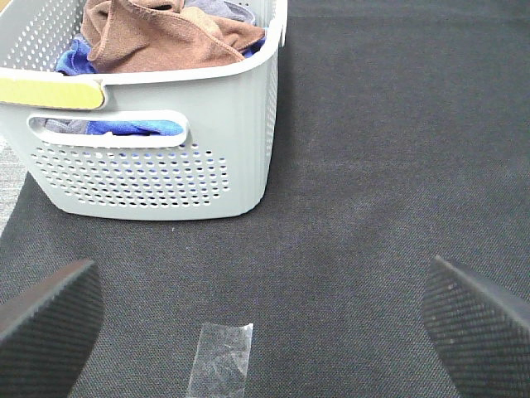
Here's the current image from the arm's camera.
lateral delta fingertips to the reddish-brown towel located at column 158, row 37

left: 11.2 cm

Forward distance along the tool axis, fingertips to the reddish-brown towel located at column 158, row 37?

38.7 cm

